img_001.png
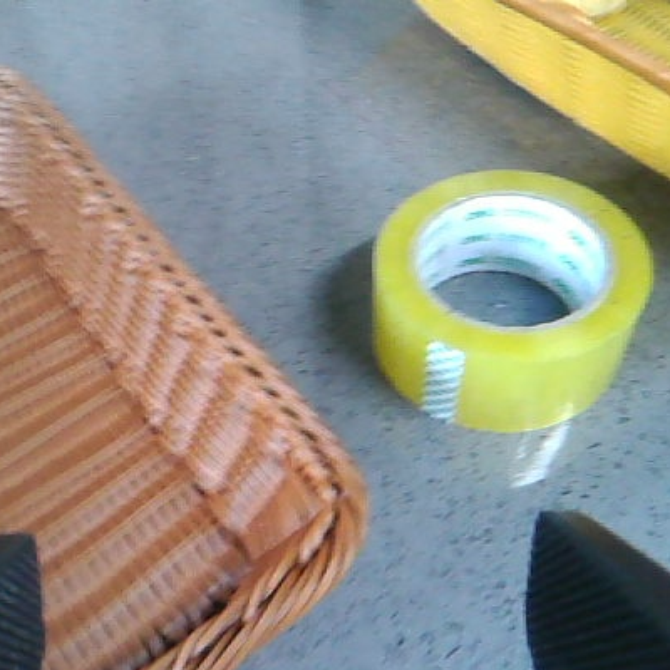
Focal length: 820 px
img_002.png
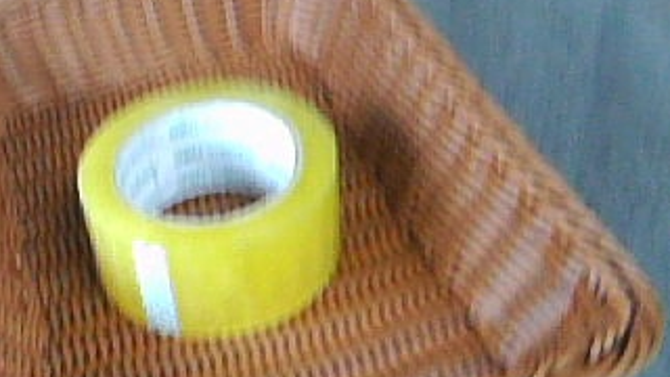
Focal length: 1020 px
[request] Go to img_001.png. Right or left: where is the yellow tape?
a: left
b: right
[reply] b
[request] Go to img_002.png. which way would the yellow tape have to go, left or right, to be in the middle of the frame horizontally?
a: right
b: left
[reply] a
